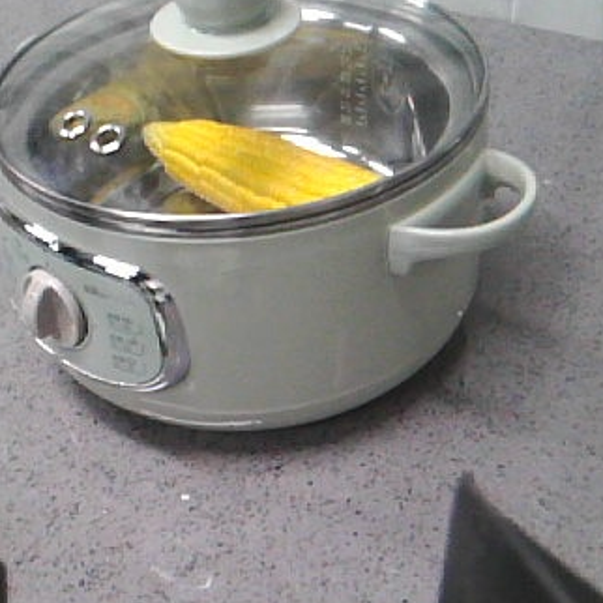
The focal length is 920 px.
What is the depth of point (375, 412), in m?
0.46
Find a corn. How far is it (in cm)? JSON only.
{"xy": [240, 169], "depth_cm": 47.5}
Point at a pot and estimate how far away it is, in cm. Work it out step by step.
Pixel: (199, 315)
Opposite edges: (17, 307), (486, 73)
Apparent size = √((486 − 17)² + (307 − 73)²) = 524 px
Actual size ≈ 23.7 cm
Depth = focal length × actual size / apparent size = 920 × 23.7 / 524 = 41.6 cm
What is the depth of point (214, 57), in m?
0.40
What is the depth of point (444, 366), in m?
0.48
